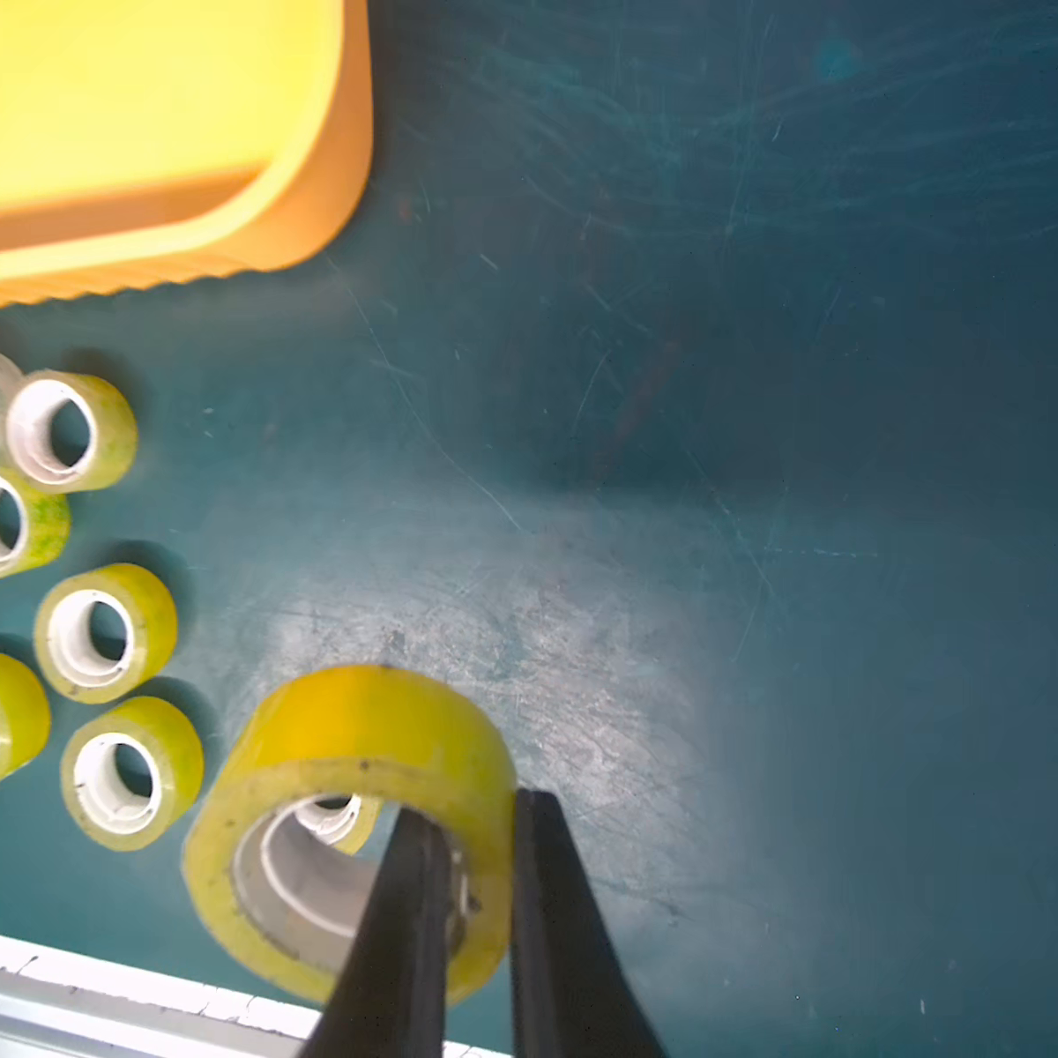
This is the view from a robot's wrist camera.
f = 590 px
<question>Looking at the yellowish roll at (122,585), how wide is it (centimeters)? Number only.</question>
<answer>5.3</answer>
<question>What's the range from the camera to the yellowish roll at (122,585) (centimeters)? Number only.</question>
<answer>22.0</answer>
